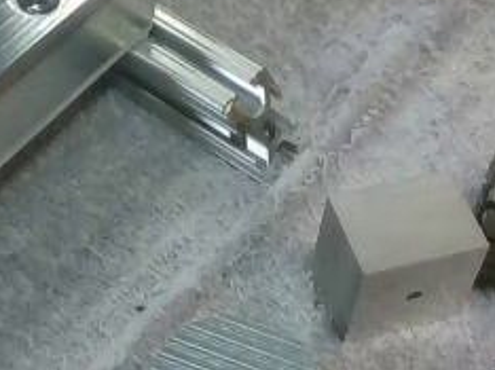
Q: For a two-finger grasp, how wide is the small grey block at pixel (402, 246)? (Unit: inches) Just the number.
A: 2.0
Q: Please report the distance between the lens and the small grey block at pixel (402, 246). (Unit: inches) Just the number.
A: 14.4
